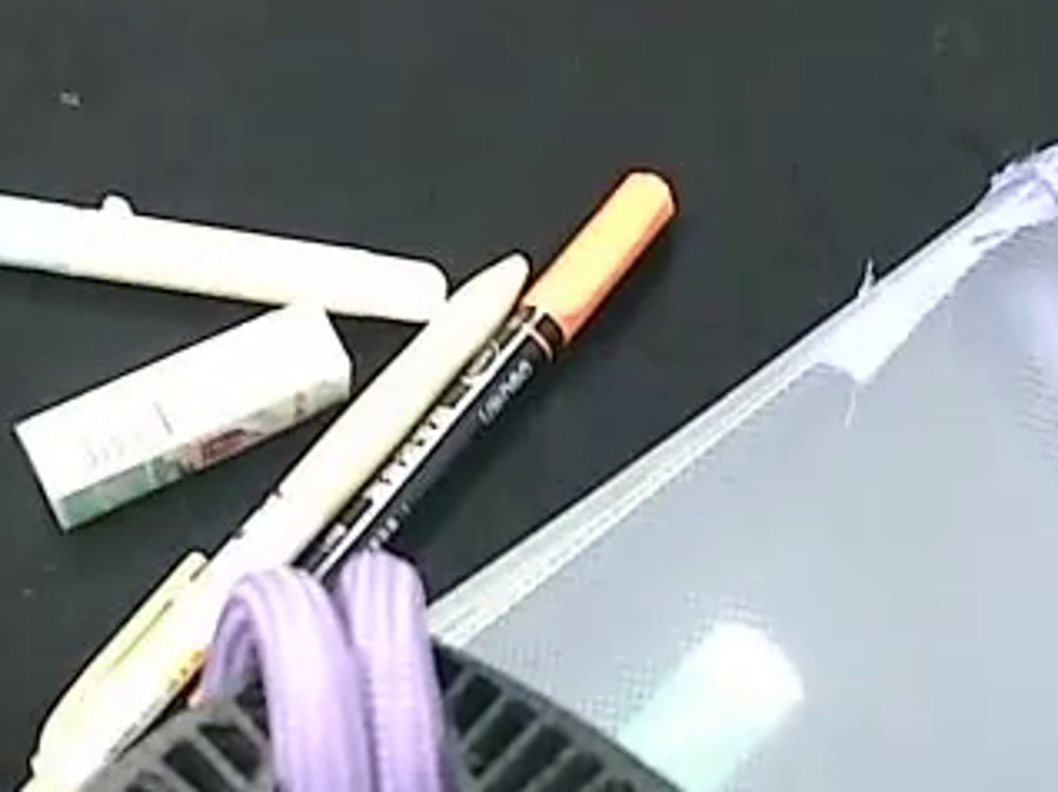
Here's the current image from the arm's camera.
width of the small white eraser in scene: 20 millimeters
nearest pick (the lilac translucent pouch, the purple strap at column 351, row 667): the purple strap
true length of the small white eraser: 59 millimeters
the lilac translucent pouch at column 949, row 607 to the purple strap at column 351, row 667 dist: 191 millimeters
